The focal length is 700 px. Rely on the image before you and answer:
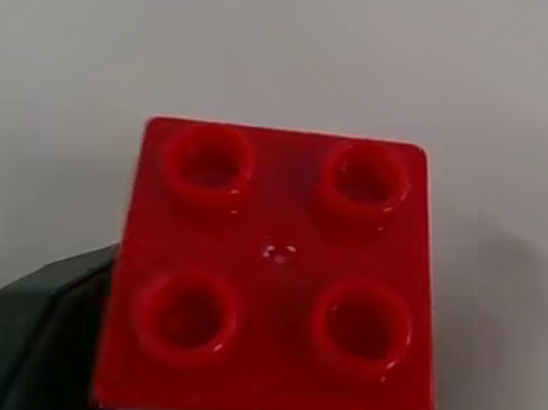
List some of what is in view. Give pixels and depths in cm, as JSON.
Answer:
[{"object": "red cube", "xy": [268, 300], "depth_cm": 7.6}]

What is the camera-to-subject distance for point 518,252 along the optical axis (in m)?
0.11

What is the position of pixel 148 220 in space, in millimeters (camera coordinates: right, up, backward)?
(-14, -2, -81)

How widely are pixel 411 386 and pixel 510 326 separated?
0.123ft

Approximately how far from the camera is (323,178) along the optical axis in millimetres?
81

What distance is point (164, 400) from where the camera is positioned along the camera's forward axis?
0.233 feet

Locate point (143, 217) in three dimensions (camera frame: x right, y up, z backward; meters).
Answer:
(-0.014, -0.001, -0.081)

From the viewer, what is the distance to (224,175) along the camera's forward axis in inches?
3.40

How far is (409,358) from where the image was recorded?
0.07 metres

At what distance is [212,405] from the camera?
71mm

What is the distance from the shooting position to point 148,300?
7.3 centimetres

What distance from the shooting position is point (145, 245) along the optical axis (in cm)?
7.9

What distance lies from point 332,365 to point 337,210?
0.059 ft

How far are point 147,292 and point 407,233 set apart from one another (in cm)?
3.0

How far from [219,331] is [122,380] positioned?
10mm
